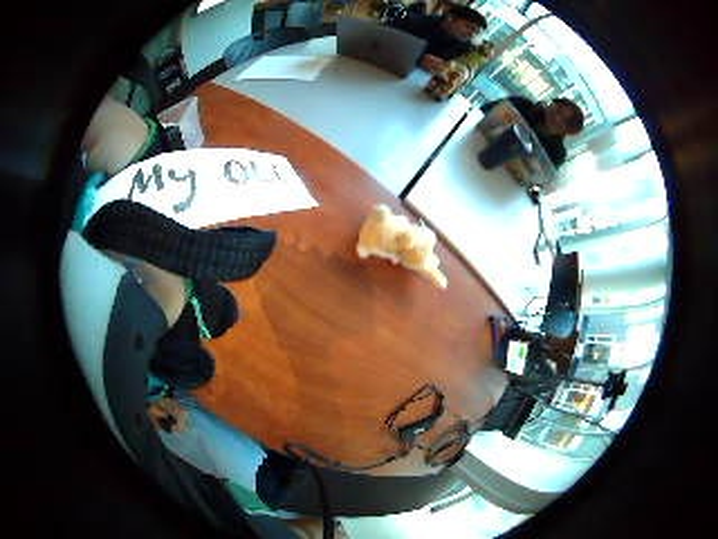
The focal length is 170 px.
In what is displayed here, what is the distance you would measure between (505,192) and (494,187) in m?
0.07

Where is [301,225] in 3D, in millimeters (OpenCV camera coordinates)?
(-114, -62, 295)

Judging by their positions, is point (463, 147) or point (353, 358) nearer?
point (353, 358)

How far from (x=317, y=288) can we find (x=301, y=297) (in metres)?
0.03

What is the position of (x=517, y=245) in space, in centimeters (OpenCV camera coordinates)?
(48.0, -4.4, 41.4)

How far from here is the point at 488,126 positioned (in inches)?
16.06

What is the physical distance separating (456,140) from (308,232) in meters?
0.50

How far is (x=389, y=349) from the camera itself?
12.10 inches

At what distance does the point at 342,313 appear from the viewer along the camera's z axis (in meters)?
0.29

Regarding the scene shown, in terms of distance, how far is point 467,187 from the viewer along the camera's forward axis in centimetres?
38.4

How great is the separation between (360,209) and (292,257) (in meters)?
0.15

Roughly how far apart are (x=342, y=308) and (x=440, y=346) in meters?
0.24

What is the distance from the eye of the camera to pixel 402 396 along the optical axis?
30.2 centimetres

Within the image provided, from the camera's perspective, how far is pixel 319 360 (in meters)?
0.27

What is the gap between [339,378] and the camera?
27.7 cm

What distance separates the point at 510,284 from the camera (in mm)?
392

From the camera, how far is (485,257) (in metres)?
0.37

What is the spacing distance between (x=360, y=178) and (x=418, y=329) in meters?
0.34

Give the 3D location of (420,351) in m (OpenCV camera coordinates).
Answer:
(0.120, 0.195, 0.323)

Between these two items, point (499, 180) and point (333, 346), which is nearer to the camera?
point (333, 346)

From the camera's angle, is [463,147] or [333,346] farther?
[463,147]
